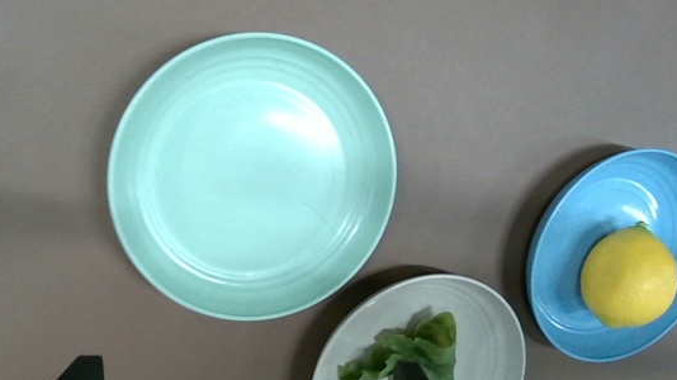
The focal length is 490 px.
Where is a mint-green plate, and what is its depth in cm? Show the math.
Position in the image: (252, 166)
Opposite edges: (108, 176), (396, 176)
Size in pixels = 396 − 108 = 288 px
Actual size ≈ 19.7 cm
Depth = focal length × actual size ÷ size in pixels = 490 × 19.7 ÷ 288 = 33.5 cm
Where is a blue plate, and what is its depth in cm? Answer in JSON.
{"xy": [633, 186], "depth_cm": 43.7}
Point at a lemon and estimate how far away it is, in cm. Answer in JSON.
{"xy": [629, 274], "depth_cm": 39.6}
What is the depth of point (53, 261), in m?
0.337
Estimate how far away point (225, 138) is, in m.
0.342
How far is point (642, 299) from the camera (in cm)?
39.4
